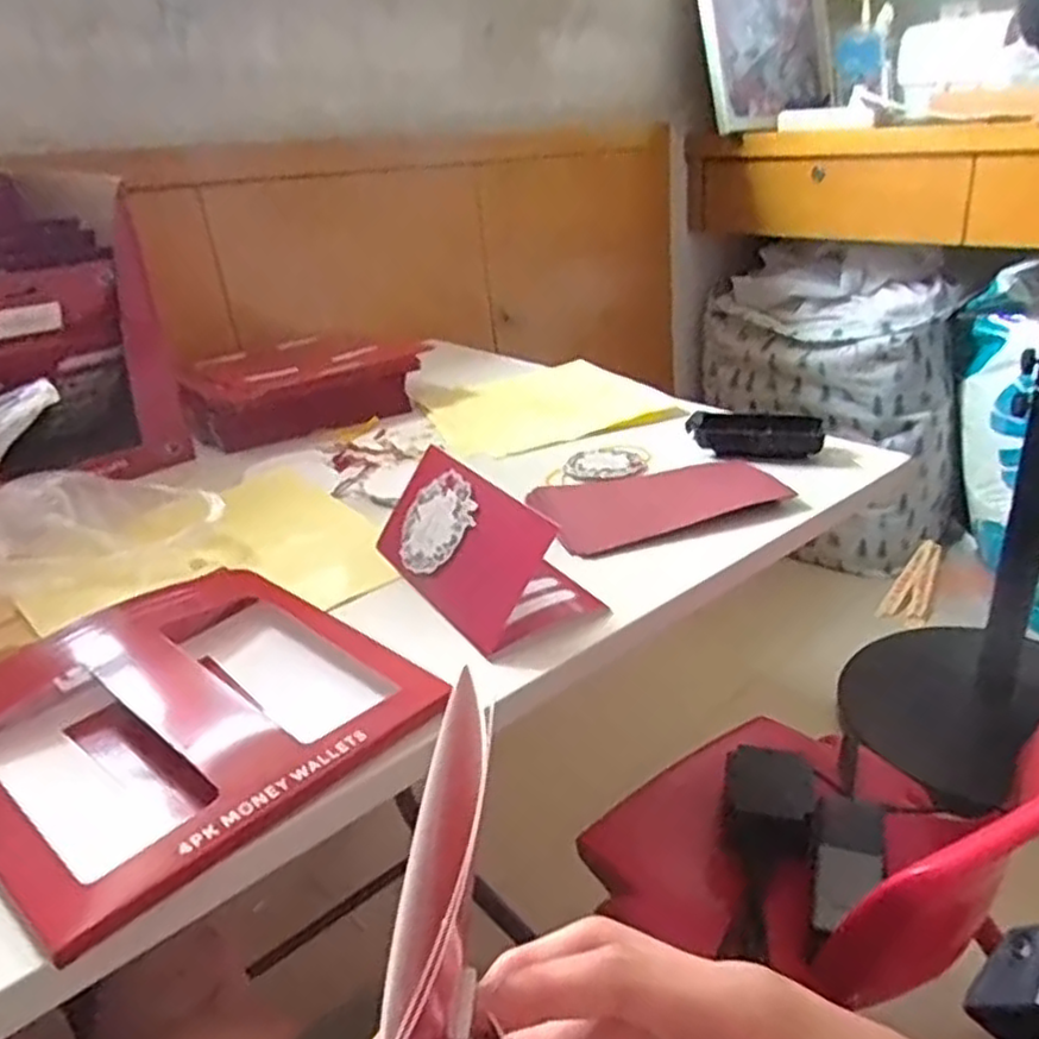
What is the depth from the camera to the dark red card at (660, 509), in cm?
64.3
